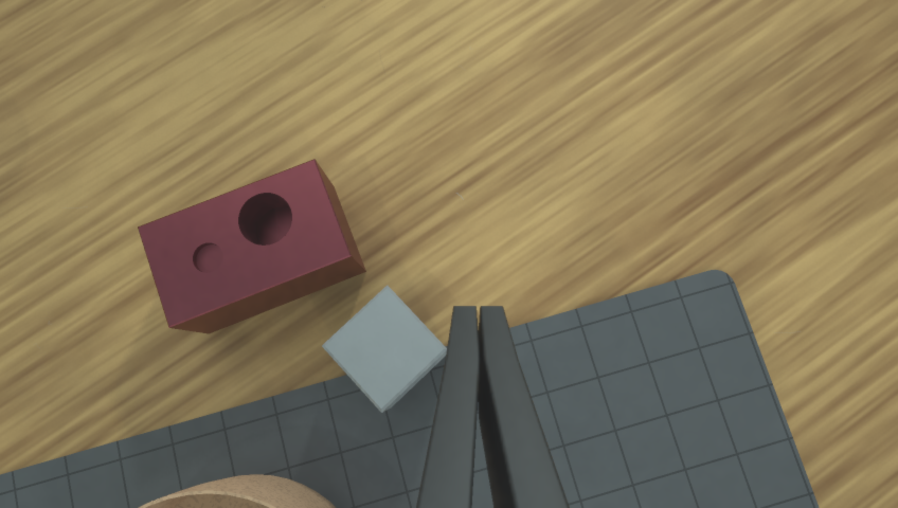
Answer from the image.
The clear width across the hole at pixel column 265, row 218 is 2.1 cm.
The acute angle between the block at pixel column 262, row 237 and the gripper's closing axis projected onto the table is 22°.
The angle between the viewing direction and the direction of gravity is 11°.
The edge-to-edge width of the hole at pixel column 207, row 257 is 1.2 cm.
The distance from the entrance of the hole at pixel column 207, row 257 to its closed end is 0.3 cm.
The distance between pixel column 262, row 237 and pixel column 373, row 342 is 7.1 cm.
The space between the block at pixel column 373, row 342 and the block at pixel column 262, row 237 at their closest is 1.7 cm.
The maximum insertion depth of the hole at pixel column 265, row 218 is 2.2 cm.
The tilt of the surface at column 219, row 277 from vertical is 90°.
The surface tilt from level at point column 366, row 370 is 0°.
